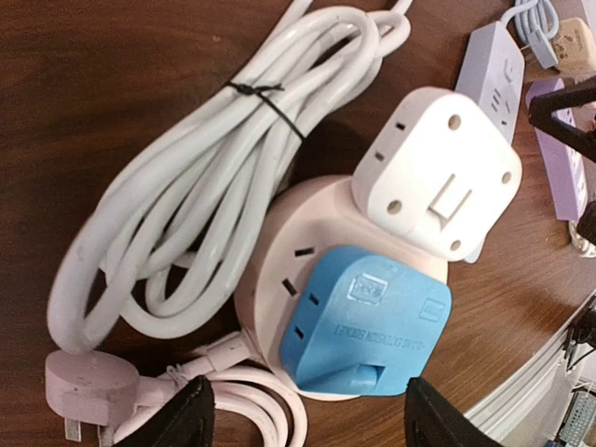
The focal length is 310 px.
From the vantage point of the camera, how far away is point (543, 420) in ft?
1.396

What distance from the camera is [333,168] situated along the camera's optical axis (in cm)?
14.3

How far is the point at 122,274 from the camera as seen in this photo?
84 mm

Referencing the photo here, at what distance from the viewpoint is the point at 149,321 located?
8.4cm

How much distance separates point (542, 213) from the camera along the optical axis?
0.261 meters

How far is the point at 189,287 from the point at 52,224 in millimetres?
64

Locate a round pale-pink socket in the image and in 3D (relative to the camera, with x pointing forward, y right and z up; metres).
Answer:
(298, 234), at (0.107, -0.003, -0.001)

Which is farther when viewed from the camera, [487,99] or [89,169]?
[487,99]

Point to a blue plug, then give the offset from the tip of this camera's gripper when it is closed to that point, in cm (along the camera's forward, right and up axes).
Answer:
[372, 321], offset (1.1, 2.2, 2.2)

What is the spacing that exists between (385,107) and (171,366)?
15.9 cm

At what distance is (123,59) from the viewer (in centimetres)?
9.6

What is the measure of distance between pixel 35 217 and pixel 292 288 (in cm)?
10.4

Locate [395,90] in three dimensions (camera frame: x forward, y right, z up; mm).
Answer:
(155, 49, 78)

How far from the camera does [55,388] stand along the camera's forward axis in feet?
0.227

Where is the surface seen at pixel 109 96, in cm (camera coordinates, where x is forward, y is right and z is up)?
(9.6, -7.5, 5.2)

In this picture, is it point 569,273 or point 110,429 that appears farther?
point 569,273

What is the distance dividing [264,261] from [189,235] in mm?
26

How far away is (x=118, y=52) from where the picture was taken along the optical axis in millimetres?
95

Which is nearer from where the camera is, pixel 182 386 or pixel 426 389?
pixel 426 389

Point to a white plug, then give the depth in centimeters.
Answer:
[433,182], 10.1 centimeters
